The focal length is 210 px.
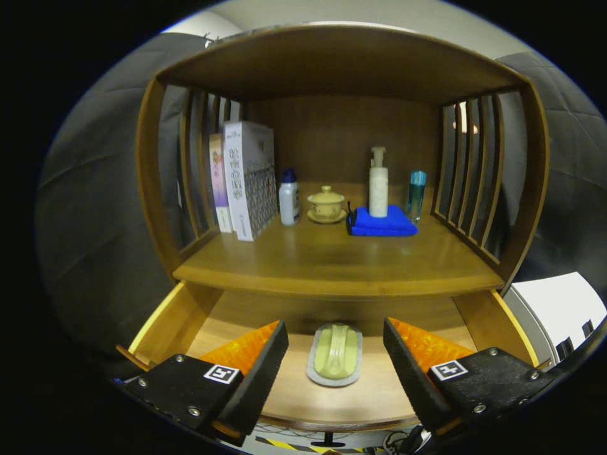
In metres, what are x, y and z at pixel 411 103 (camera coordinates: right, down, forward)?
(0.258, -0.370, 0.381)

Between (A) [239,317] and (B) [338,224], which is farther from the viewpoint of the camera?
(B) [338,224]

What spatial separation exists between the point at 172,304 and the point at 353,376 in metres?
0.281

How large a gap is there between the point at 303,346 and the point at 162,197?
33.4cm

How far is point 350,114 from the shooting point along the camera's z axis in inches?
17.05

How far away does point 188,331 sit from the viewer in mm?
267

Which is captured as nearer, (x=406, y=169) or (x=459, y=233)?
(x=459, y=233)

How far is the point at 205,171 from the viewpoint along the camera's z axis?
0.366 metres

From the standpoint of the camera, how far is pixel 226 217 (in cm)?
42.1

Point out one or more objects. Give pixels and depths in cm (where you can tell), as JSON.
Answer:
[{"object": "open wooden drawer", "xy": [174, 316], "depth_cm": 24.5}, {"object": "dark quilted booth wall", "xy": [99, 208]}, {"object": "wooden cabinet", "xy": [339, 69]}, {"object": "pale ceiling", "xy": [357, 12]}, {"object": "pale green oval soap dish", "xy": [335, 363], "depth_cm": 20.1}]

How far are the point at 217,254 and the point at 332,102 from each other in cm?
47.5

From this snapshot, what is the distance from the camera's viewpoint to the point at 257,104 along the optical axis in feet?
1.504

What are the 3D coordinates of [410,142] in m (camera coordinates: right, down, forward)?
(0.260, -0.253, 0.432)

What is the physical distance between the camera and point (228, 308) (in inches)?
13.87

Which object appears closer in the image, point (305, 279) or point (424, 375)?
point (424, 375)

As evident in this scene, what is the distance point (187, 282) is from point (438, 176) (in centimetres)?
61.3

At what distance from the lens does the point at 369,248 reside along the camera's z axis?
1.103ft

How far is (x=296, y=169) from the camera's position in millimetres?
522
